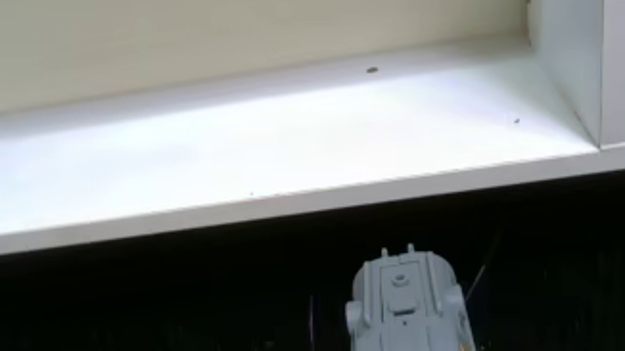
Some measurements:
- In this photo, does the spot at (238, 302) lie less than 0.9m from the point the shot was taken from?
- yes
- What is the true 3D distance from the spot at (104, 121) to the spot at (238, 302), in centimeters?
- 17cm
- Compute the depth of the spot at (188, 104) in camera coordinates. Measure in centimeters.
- 46cm
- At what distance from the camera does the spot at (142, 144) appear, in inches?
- 16in
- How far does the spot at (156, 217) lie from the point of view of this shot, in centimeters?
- 32cm
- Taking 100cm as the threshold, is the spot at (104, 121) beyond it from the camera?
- no
